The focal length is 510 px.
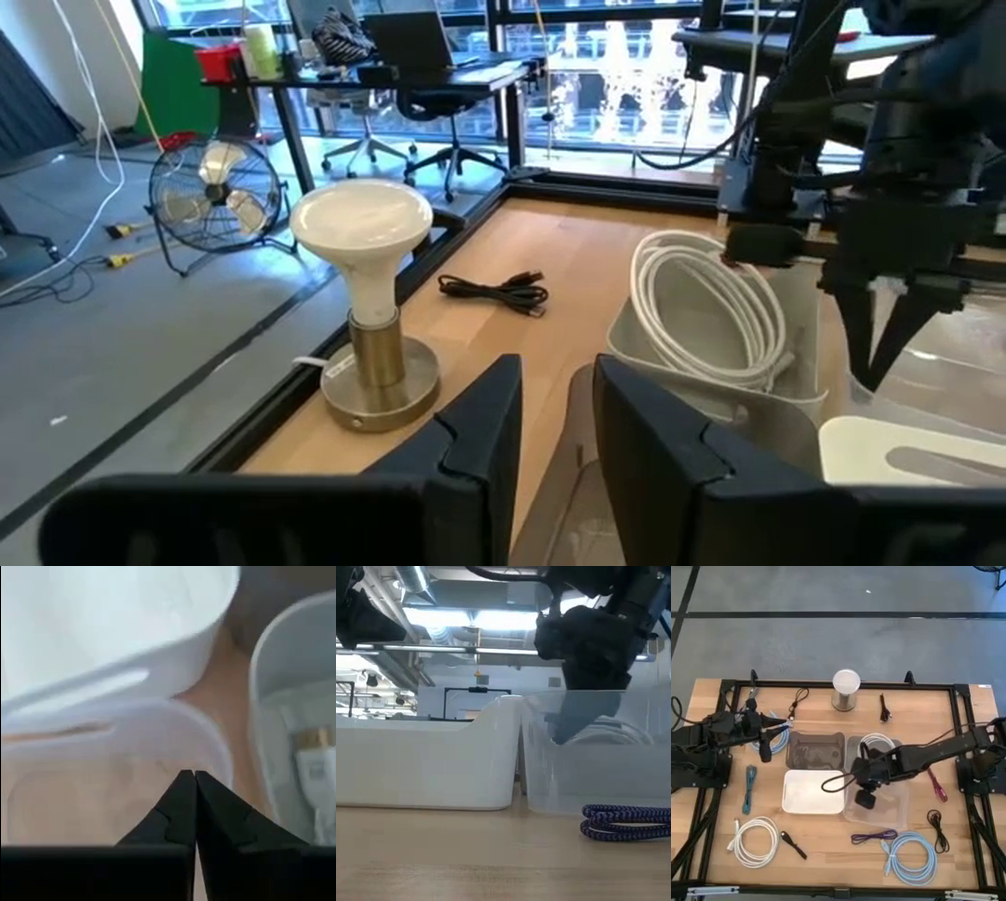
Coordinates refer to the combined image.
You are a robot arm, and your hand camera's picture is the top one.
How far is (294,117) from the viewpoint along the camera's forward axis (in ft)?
8.935

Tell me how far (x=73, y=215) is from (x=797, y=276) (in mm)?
3910

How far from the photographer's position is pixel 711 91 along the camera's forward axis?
309.0cm

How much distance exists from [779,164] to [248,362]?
183.6 cm

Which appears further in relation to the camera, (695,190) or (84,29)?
(84,29)

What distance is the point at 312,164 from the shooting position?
3.484 metres

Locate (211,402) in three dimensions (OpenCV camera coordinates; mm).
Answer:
(-990, 385, 1687)

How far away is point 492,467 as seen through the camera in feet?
0.204

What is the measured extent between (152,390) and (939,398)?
210.7 centimetres

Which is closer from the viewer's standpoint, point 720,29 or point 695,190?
point 695,190

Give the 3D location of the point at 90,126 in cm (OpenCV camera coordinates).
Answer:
(-326.5, -126.3, 393.6)

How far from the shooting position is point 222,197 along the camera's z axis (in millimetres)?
2387

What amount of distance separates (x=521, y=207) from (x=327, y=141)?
335.9 cm

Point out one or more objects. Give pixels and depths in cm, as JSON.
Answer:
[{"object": "lamp", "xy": [365, 299], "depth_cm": 36.7}]

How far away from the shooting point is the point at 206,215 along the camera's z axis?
238.3 cm

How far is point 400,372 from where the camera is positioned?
41.8 cm

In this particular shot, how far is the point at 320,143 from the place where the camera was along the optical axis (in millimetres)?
3676

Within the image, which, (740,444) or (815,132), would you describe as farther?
(815,132)
